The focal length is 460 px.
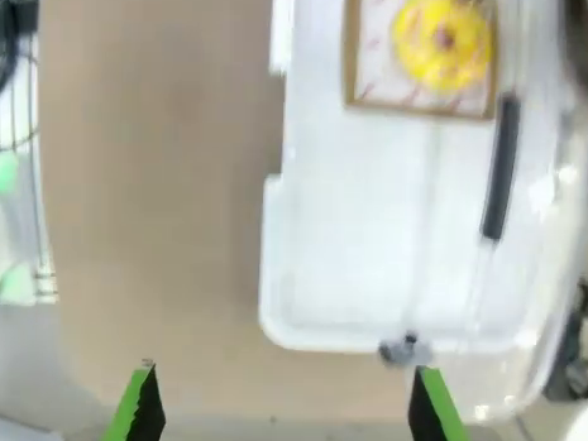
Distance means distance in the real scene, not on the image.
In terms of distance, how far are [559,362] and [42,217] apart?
1.261 m

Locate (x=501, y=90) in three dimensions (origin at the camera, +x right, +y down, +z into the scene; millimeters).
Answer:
(202, -129, 405)

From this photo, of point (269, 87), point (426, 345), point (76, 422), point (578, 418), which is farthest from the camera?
point (76, 422)

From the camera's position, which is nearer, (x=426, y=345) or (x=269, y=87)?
(x=269, y=87)

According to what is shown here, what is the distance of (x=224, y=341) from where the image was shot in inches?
19.50

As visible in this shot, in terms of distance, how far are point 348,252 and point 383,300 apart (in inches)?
2.64

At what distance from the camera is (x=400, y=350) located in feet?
1.449

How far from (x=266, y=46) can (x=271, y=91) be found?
0.144ft

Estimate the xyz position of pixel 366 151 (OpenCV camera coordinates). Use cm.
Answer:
(6.9, -6.6, 43.0)

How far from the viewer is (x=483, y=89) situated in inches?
15.71

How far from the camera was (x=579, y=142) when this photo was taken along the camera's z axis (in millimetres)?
407

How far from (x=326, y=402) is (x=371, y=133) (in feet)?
1.044

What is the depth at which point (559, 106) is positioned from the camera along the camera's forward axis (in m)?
0.410

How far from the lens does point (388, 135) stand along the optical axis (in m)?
0.428

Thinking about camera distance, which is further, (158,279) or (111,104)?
(158,279)

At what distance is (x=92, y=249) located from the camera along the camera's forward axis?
1.516ft

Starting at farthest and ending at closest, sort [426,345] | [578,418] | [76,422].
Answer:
1. [76,422]
2. [578,418]
3. [426,345]

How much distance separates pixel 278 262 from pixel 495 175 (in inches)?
9.68

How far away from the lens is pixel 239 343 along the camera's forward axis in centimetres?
49.5

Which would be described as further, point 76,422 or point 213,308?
point 76,422

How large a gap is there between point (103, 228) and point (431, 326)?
14.59 inches

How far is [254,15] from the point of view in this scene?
0.399 m

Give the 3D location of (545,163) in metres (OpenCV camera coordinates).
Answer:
(0.264, -0.063, 0.431)
